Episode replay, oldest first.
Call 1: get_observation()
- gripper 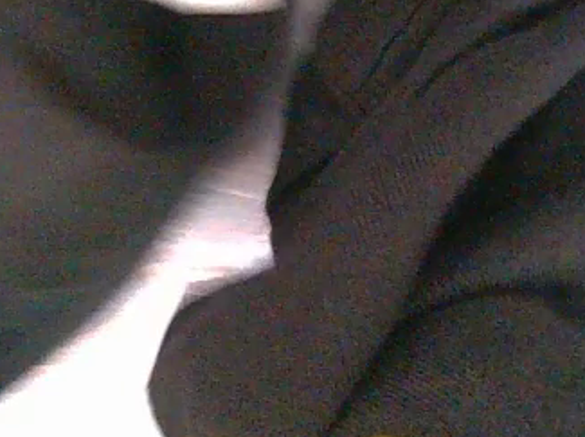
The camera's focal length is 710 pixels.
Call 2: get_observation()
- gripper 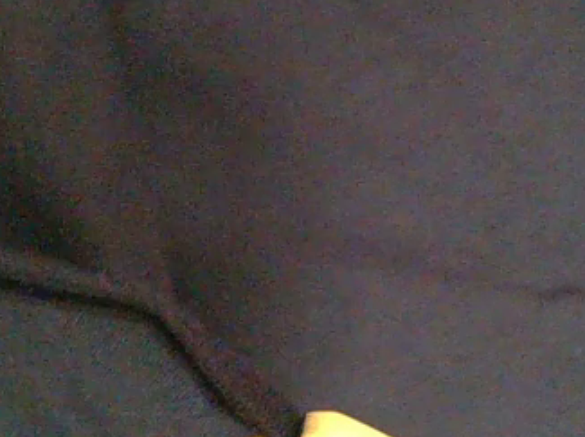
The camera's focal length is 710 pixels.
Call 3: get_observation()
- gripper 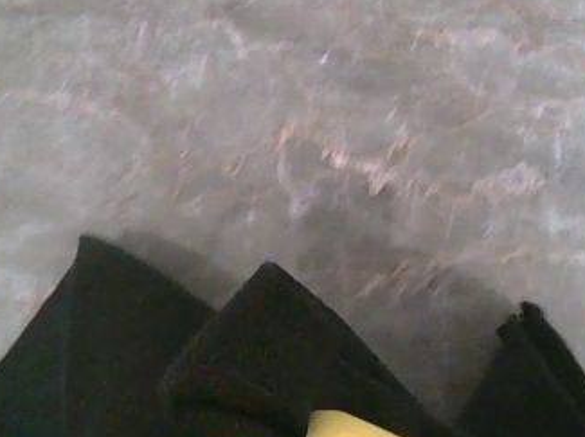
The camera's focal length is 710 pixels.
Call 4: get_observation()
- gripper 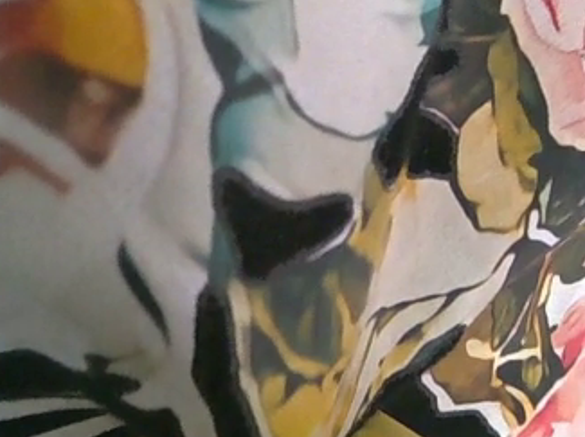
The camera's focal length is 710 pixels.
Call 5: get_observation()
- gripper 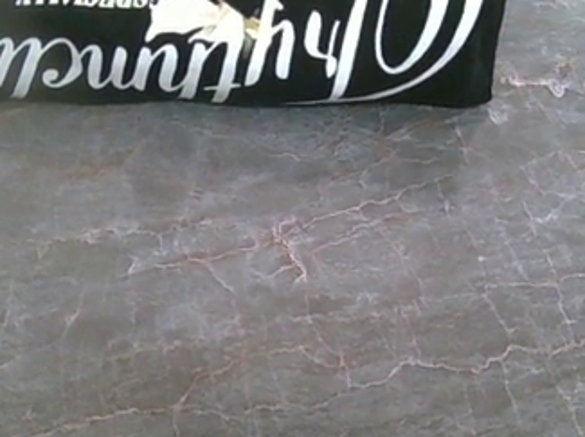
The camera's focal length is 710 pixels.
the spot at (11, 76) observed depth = 9 inches
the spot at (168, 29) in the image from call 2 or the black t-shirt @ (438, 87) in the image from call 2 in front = the spot at (168, 29) in the image from call 2
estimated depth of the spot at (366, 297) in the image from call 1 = 4 inches
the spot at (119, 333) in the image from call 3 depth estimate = 9 inches
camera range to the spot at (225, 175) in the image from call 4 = 2 inches
